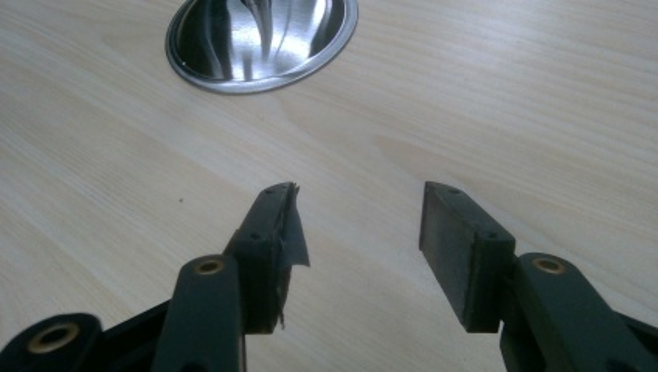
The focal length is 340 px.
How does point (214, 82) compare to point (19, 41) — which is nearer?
point (214, 82)

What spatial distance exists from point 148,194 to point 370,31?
0.589 feet

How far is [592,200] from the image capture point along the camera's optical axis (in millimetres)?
163

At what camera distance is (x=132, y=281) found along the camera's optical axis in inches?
6.94

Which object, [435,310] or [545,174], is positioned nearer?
[435,310]

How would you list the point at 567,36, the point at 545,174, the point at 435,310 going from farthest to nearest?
the point at 567,36, the point at 545,174, the point at 435,310

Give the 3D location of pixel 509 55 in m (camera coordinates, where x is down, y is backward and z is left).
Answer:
(-0.081, -0.208, -0.113)

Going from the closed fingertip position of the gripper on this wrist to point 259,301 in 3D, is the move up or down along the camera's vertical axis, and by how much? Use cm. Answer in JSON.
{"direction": "down", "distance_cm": 1.8}

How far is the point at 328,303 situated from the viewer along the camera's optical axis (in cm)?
15.9

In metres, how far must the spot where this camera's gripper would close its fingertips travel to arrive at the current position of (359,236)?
0.062

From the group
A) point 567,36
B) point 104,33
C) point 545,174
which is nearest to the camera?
point 545,174

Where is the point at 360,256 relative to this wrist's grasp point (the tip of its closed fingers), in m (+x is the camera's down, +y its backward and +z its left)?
(0.028, -0.053, -0.007)

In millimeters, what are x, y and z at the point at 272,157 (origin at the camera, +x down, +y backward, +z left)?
(-17, -198, 33)

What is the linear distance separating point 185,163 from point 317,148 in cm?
8.2

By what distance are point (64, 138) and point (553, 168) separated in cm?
30.3

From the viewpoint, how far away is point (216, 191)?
0.194m

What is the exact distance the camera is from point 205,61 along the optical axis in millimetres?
235

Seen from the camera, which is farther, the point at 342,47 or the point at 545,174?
the point at 342,47

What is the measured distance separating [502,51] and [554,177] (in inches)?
3.54

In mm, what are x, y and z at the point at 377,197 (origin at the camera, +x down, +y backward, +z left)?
(6, -178, -26)

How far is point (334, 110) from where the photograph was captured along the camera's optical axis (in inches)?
8.16

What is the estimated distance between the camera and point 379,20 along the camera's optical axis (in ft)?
0.779

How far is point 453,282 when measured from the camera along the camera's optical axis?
0.081 metres

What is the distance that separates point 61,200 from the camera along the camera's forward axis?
0.207 metres

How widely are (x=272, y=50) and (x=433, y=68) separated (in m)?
0.108

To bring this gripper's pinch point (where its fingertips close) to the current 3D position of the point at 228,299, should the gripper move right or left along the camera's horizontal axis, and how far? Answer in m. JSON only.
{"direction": "left", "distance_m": 0.026}

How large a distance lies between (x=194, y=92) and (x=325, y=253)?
0.483 feet
